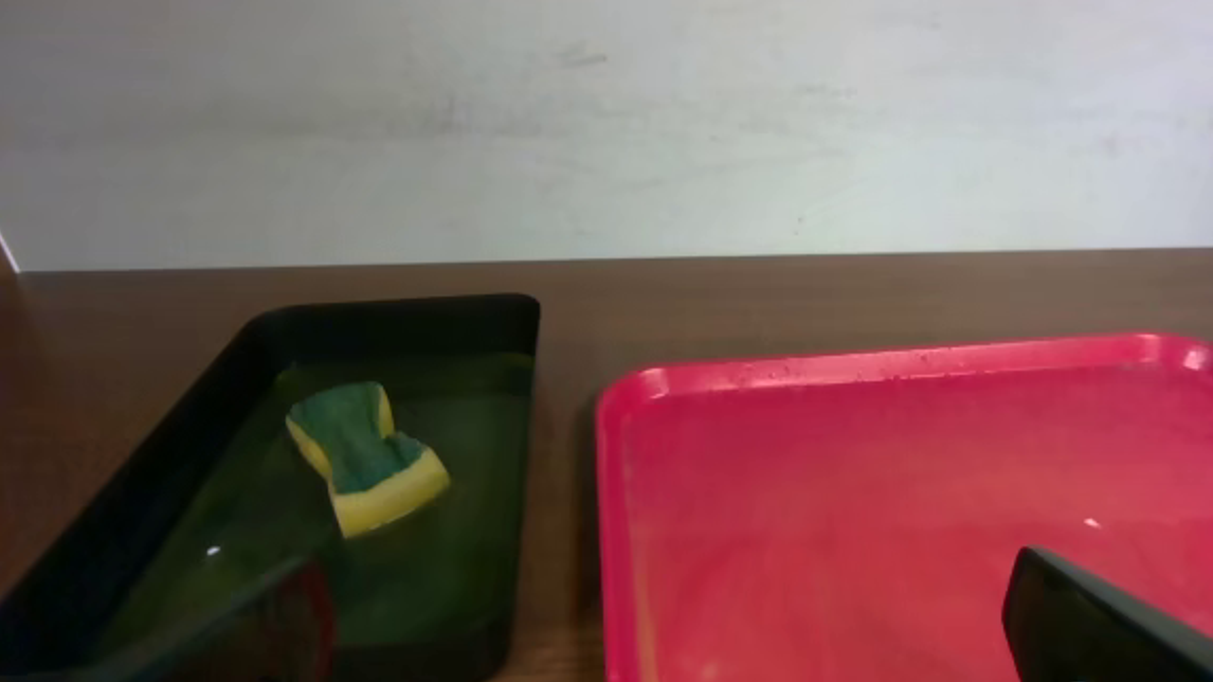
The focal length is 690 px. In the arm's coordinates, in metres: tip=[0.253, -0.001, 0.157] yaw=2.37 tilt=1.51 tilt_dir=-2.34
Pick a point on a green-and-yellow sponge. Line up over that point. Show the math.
Green-and-yellow sponge: at (382, 469)
Spot straight below the gripper: below the picture
Error right in the picture ≈ -0.141 m
Error up in the picture ≈ 0.191 m
Picture right, in the arm's axes = (cos(yaw), sin(yaw)) = (cos(2.37), sin(2.37)) = (-0.717, 0.697)
Picture up, in the arm's axes = (-sin(yaw), cos(yaw)) = (-0.697, -0.717)
Move = error right × picture right + error up × picture up = -0.141 × (-0.717, 0.697) + 0.191 × (-0.697, -0.717) = (-0.032, -0.235) m
Target = tip + move = (0.253, -0.001) + (-0.032, -0.235) = (0.221, -0.236) m
Distance to move = √((-0.032)² + (-0.235)²) = 0.237 m
Lined up already (within 0.02 m)? 0.237 ≥ 0.02, so no
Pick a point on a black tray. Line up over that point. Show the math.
Black tray: at (212, 483)
Spot straight below the gripper: below the picture
Error right in the picture ≈ -0.245 m
Error up in the picture ≈ 0.211 m
Picture right, in the arm's axes = (cos(yaw), sin(yaw)) = (cos(2.37), sin(2.37)) = (-0.717, 0.697)
Picture up, in the arm's axes = (-sin(yaw), cos(yaw)) = (-0.697, -0.717)
Move = error right × picture right + error up × picture up = -0.245 × (-0.717, 0.697) + 0.211 × (-0.697, -0.717) = (0.029, -0.322) m
Target = tip + move = (0.253, -0.001) + (0.029, -0.322) = (0.282, -0.323) m
Distance to move = √(0.029² + (-0.322)²) = 0.323 m
Lined up already (within 0.02 m)? 0.323 ≥ 0.02, so no
